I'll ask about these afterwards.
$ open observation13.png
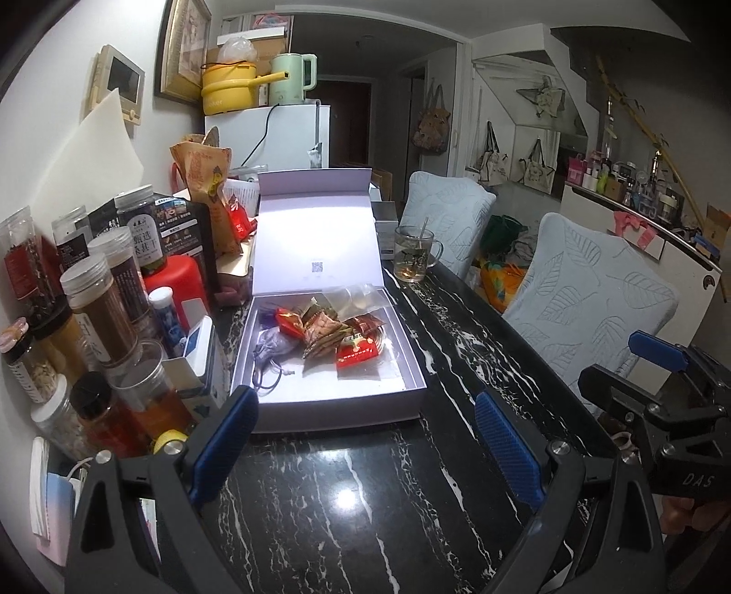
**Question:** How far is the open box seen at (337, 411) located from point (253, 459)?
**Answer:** That's roughly 11.4 centimetres.

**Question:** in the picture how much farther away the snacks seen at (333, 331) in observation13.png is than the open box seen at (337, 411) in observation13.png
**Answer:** The snacks seen at (333, 331) in observation13.png is 8.6 centimetres farther back.

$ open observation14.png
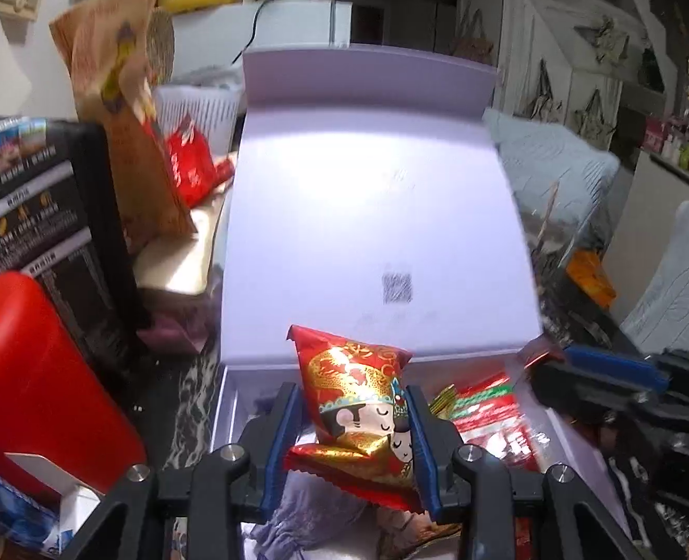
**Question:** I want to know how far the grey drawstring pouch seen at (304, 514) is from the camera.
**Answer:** Estimated at 12.6 centimetres.

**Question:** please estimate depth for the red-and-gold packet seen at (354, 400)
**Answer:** 9.5 centimetres.

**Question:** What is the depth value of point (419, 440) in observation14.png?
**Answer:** 8.1 centimetres or so.

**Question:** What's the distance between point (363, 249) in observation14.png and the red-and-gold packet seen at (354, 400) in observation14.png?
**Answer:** Roughly 12.6 centimetres in a straight line.

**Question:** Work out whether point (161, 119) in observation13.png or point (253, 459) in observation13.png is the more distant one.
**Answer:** Point (161, 119) in observation13.png lies farther out.

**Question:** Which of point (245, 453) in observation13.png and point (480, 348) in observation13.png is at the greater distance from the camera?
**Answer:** Point (480, 348) in observation13.png, by depth.

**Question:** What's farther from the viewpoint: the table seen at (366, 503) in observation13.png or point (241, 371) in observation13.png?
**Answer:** Point (241, 371) in observation13.png is deeper.

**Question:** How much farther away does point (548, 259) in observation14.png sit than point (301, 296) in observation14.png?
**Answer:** My estimate is 10.5 centimetres.

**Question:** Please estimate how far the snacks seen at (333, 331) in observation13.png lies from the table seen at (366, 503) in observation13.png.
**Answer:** They're about 22.2 centimetres apart.

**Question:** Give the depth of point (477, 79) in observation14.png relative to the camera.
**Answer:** Point (477, 79) in observation14.png sits about 23.0 centimetres away.

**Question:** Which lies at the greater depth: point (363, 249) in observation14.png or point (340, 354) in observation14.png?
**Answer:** My answer is point (363, 249) in observation14.png.

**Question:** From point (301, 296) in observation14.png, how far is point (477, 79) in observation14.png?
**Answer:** Around 24.5 centimetres.

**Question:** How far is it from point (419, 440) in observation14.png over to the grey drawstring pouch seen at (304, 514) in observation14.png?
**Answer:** Just about 9.2 centimetres.

